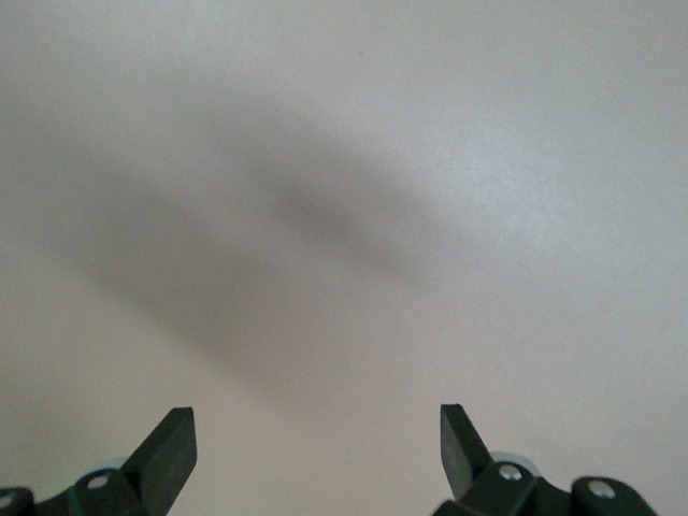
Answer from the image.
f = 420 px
Prompt: Work out how far pixel (x=660, y=160) is from the camera's viewpoint.
A: 35 centimeters B: 51 centimeters C: 24 centimeters
Response: A

Prompt: Please estimate how far pixel (x=660, y=160) lies from pixel (x=263, y=90).
A: 36 centimeters B: 61 centimeters
Response: A

Prompt: Can you estimate how far pixel (x=162, y=82) is from pixel (x=505, y=338)?
A: 43 centimeters B: 90 centimeters
Response: A

Prompt: Tell me the distance between the camera and pixel (x=248, y=299).
A: 22 centimeters B: 10 centimeters C: 5 centimeters D: 45 centimeters
Response: D

